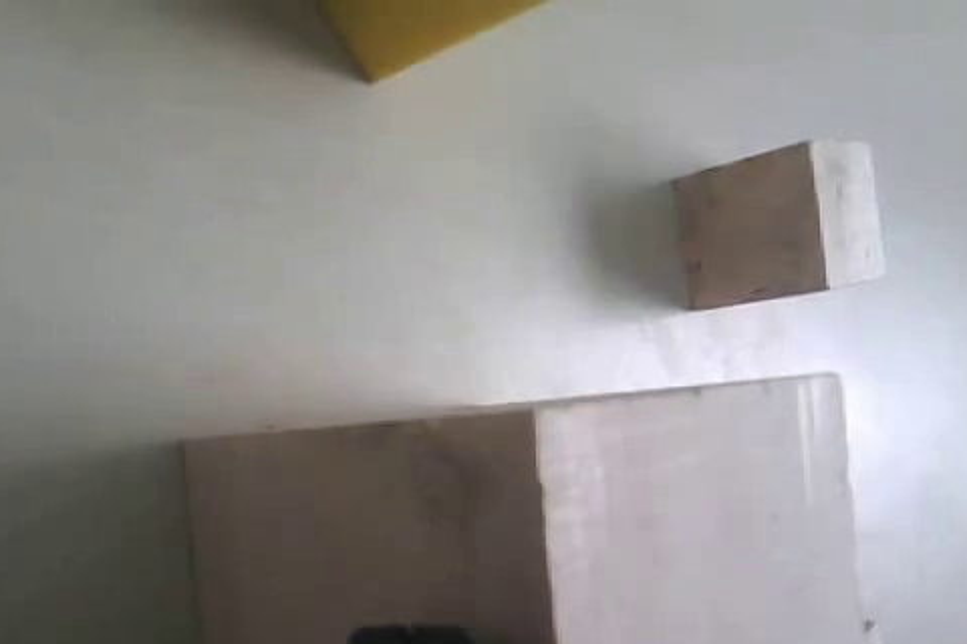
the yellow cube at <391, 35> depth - 19.0 cm.
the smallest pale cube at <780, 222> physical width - 3.7 cm.
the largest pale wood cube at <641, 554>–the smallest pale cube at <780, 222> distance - 17.1 cm.
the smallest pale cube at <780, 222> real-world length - 5.3 cm.
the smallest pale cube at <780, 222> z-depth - 26.2 cm.
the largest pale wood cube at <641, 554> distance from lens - 12.3 cm.
